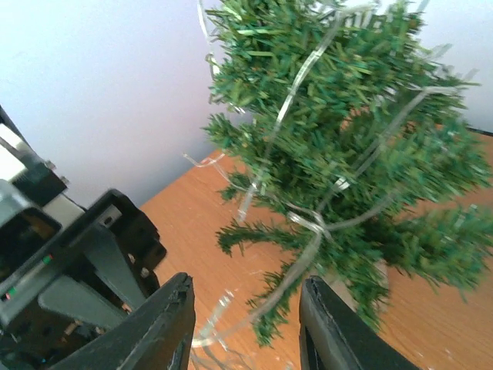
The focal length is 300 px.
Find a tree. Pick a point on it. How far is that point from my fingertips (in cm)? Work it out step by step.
Where the fingertips would meet: pixel (250, 286), depth: about 9.6 cm
Tree: pixel (373, 68), depth: about 16.3 cm
Forward = object depth - fingertip depth = 16.3 - 9.6 = 6.7 cm
Right of the fingertips: about 6.8 cm
Down from the fingertips: about -9.5 cm
Straight-line distance = sqrt(forward^2 + right^2 + down^2) = sqrt(6.7^2 + 6.8^2 + (-9.5)^2) = 13.5 cm
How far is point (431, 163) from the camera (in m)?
0.184
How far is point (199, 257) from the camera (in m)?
0.558
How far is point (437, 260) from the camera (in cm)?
20.2
